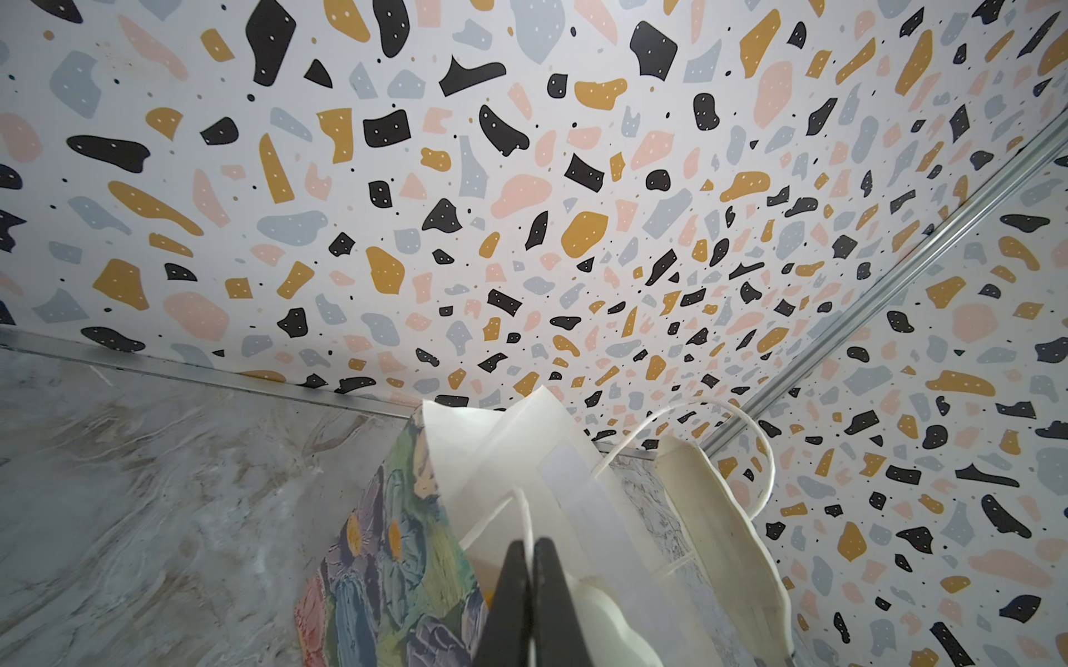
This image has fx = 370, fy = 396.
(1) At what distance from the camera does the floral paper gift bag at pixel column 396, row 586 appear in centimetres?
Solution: 18.3
